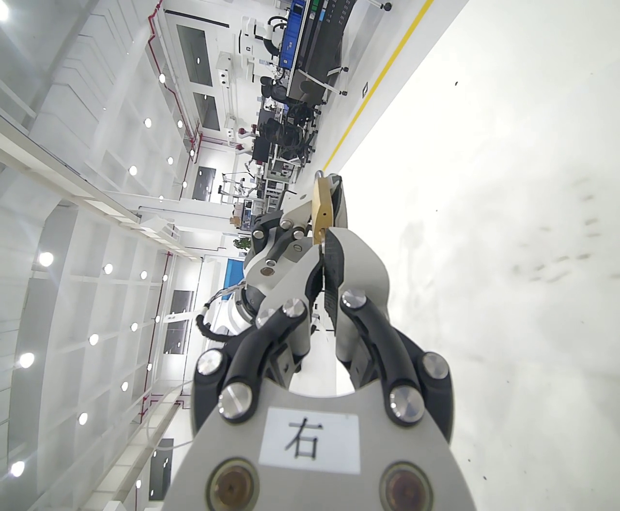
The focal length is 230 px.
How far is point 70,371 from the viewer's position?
3.04 metres

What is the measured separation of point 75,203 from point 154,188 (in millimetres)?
2001

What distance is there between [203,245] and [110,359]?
10.111ft

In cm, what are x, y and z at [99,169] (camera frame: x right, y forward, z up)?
(-306.4, 309.9, 110.4)

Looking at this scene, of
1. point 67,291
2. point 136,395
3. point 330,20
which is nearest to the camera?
point 330,20

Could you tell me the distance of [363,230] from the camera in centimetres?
48.0

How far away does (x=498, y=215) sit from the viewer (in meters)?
0.21

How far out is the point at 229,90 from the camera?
16.787 feet

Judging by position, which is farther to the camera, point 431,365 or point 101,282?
point 101,282

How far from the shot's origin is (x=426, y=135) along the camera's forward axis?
31.6 centimetres

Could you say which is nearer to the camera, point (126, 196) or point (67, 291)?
point (67, 291)

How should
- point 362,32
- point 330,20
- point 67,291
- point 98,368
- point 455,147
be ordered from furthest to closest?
1. point 98,368
2. point 67,291
3. point 362,32
4. point 330,20
5. point 455,147

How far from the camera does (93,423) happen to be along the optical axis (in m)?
3.46

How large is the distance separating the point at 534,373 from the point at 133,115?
5481mm

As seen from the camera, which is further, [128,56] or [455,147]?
[128,56]

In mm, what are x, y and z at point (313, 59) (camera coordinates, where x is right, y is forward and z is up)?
(12, 2663, 2219)

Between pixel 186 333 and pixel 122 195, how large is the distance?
12.030 feet

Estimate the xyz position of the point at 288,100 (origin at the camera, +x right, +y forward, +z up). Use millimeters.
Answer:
(-434, 4199, 2692)

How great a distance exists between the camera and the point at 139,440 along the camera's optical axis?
430.0cm

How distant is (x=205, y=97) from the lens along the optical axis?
18.581 feet

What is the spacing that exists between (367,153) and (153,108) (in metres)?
5.66

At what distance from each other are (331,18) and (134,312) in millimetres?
5995

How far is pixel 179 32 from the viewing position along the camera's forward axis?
164.14 inches
